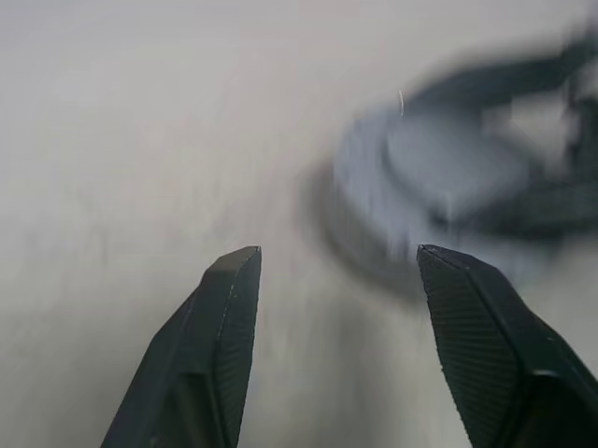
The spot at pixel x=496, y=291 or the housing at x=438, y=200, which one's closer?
Closer: the spot at pixel x=496, y=291

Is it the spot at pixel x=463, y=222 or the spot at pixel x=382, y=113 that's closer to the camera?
The spot at pixel x=463, y=222, it seems.

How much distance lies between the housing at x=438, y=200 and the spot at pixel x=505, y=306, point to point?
~6.4 centimetres

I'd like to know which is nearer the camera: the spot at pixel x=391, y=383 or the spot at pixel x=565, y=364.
It looks like the spot at pixel x=565, y=364 is nearer.

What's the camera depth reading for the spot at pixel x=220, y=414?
6.3 centimetres.

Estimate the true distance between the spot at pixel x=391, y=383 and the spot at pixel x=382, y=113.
About 10.9 centimetres, straight-line.

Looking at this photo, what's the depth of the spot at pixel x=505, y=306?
Depth: 6.6 centimetres.

